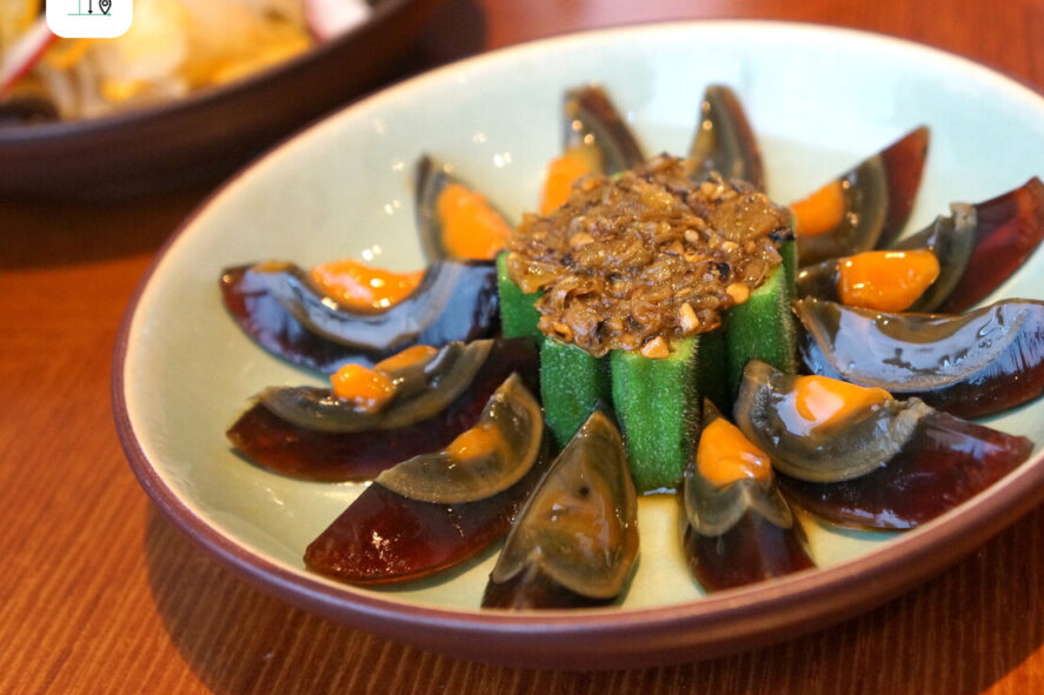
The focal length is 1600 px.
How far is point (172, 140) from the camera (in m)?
0.419
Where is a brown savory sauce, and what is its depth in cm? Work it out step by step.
Pixel: (645, 256)
Endpoints: (517, 283), (790, 225)
Apparent size = sqrt((790 - 517)**2 + (283 - 225)**2) = 279 px
True size ~ 5.7 cm
Depth = focal length * true size / apparent size = 1600 * 5.7 / 279 = 32.7 cm
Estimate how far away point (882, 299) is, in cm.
34.0
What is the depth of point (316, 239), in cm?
40.0
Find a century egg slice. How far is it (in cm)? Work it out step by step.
Pixel: (386, 425)
Endpoints: (244, 454), (538, 365)
Apparent size = sqrt((538 - 244)**2 + (454 - 365)**2) = 307 px
True size ~ 6.5 cm
Depth = focal length * true size / apparent size = 1600 * 6.5 / 307 = 33.9 cm
